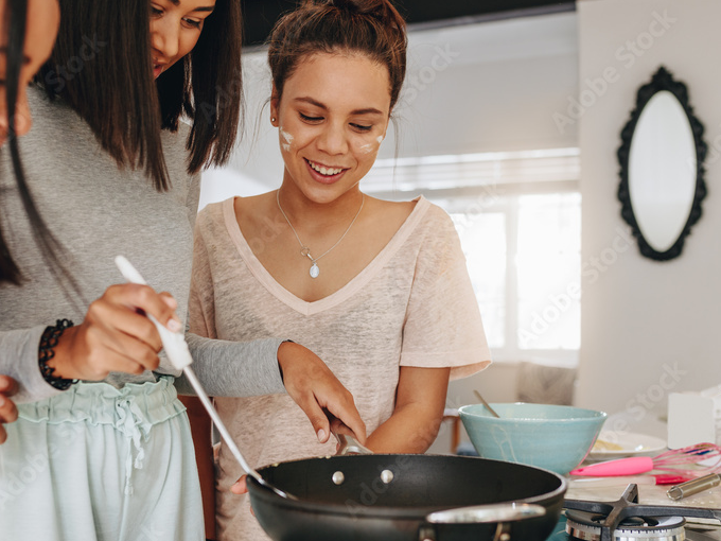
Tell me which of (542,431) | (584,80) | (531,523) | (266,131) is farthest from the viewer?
(266,131)

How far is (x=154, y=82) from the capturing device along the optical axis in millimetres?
945

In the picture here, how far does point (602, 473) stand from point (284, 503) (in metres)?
0.94

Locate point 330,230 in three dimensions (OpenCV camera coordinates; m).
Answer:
(-0.06, -0.07, 1.47)

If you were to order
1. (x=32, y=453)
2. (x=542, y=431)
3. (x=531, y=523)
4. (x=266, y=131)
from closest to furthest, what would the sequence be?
1. (x=531, y=523)
2. (x=32, y=453)
3. (x=542, y=431)
4. (x=266, y=131)

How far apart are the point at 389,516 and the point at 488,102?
17.5 ft

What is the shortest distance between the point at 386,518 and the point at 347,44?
1000mm

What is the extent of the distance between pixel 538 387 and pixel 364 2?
427cm

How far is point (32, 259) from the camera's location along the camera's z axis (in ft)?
3.05

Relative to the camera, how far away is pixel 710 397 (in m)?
1.85

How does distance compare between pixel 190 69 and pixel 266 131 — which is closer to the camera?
pixel 190 69

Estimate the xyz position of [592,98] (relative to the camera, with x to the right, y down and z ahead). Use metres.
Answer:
(1.12, -0.83, 3.93)

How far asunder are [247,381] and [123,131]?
0.39 meters

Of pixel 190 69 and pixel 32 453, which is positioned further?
pixel 190 69

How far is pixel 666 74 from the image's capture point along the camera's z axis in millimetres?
3750

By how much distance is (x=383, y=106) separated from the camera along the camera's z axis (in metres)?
1.44

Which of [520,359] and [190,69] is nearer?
[190,69]

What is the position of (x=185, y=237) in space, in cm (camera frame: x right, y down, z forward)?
(-24, -4, 106)

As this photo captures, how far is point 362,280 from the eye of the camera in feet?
4.57

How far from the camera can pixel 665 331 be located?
378cm

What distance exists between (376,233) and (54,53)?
690 mm

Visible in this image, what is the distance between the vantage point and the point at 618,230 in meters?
3.89

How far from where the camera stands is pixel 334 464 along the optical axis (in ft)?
2.74
